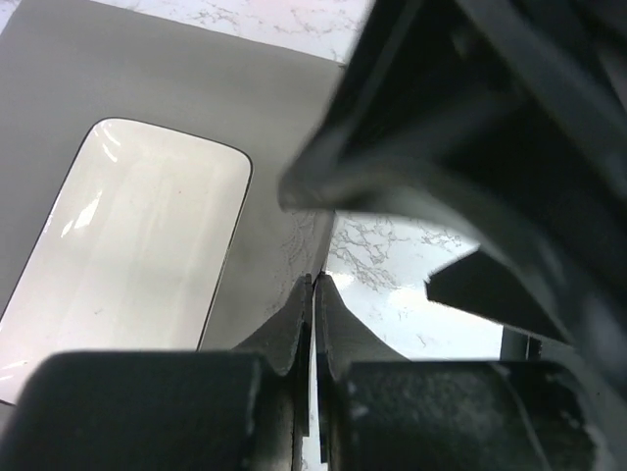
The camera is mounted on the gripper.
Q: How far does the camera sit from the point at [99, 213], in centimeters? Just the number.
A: 34.0
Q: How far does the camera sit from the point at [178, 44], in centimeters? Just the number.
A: 40.8
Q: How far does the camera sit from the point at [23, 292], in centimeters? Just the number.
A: 30.9
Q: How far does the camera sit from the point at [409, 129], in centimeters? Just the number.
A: 7.8
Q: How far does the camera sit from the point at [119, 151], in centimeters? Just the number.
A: 35.0
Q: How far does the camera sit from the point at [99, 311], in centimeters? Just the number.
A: 32.3
